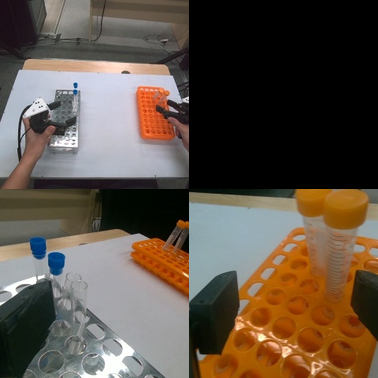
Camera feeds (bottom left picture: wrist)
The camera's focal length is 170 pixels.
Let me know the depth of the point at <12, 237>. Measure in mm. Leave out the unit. 1918
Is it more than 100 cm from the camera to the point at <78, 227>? yep
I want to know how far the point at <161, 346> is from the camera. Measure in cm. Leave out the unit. 24.8
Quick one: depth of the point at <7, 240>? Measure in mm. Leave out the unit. 1849
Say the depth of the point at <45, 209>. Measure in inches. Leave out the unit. 61.6
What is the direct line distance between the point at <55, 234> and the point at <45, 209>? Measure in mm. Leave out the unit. 583
